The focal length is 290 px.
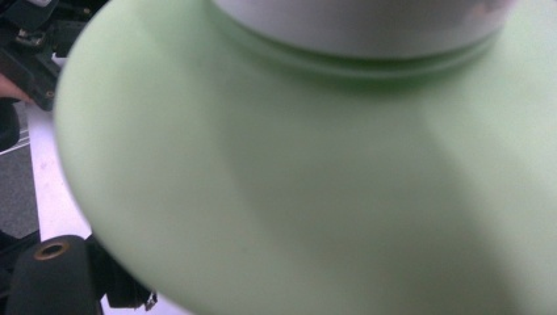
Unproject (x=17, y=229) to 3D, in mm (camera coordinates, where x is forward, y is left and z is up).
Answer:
(989, 907, -251)

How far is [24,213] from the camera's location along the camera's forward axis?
1018mm

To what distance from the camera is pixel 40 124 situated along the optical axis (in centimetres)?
30.3

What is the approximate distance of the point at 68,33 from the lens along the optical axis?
0.292 meters

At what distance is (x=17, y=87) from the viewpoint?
0.865 feet

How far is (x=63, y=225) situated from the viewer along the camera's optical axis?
0.243 m

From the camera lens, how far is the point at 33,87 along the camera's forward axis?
25.6 centimetres

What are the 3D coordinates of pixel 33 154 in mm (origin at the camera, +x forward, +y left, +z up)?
(283, 244, 3)

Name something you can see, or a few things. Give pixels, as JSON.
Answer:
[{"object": "bottle", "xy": [315, 177]}]

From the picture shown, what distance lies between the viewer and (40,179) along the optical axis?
26.7 centimetres

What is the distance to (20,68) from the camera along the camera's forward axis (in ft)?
0.811

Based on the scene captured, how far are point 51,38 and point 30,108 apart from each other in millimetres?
90
